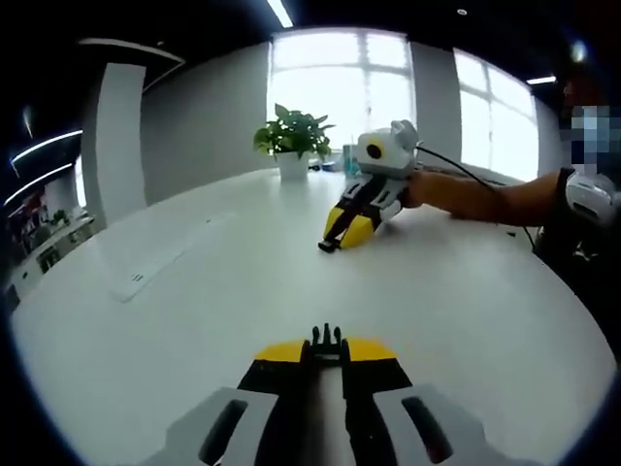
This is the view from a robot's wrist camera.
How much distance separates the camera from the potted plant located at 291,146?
75.7 centimetres
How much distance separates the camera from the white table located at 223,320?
14.5 centimetres
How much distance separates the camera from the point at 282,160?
85.5 centimetres
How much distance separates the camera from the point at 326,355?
11.5 centimetres
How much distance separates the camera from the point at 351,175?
84.7 centimetres
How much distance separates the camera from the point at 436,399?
4.6 centimetres
